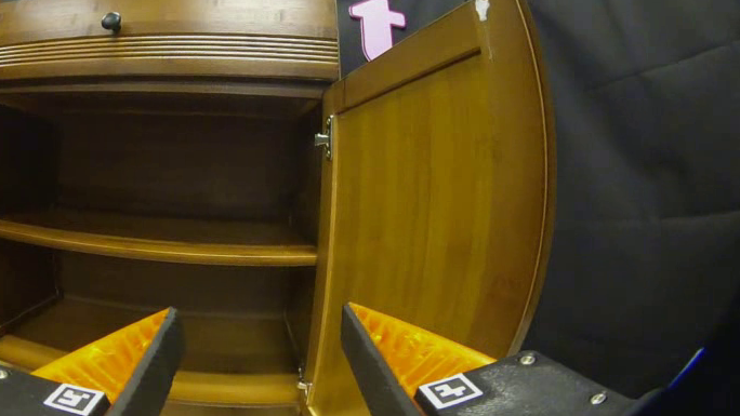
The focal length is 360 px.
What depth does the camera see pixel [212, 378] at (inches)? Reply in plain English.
17.7 inches or so.
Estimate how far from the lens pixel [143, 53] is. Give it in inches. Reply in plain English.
About 11.3 inches.
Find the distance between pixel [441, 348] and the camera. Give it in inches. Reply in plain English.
Maybe 4.5 inches.
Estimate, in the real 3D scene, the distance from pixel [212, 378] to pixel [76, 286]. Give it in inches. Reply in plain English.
Best guess: 17.4 inches.
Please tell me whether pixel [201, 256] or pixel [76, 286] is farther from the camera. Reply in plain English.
The farther one is pixel [76, 286].
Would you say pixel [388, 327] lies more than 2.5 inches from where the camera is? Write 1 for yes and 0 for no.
1
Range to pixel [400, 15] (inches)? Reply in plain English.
Roughly 34.1 inches.
